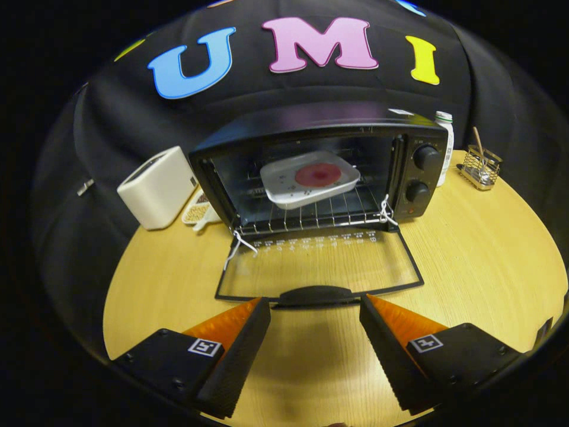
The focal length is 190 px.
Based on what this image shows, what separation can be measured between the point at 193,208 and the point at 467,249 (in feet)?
1.867

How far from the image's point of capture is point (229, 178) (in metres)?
0.267

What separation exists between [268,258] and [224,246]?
0.094 m

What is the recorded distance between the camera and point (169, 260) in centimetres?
33.7

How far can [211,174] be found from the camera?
222mm

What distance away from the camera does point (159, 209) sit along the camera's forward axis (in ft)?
1.272

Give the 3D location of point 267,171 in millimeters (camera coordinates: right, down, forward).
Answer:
(-33, -91, 357)

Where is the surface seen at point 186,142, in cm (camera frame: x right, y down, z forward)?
(-34.4, -27.7, 56.8)

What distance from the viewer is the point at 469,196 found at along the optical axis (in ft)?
0.987

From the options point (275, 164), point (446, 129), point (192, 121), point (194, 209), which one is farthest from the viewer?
point (192, 121)

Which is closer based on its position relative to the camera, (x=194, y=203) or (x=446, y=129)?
(x=446, y=129)

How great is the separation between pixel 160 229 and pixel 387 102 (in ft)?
2.728

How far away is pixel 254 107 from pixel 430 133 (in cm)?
52.0

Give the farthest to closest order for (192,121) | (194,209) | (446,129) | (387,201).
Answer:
(192,121) > (194,209) > (387,201) > (446,129)

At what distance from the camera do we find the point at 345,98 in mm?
502

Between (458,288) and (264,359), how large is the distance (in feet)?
0.916

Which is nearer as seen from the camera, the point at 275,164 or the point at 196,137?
the point at 275,164

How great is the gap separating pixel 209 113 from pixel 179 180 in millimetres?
269

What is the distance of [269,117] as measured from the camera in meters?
0.272

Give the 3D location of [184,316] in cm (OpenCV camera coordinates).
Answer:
(-16.5, 17.7, 23.2)

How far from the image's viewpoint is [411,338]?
6.2 cm

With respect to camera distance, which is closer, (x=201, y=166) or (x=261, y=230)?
(x=201, y=166)

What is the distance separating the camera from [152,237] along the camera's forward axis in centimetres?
41.9
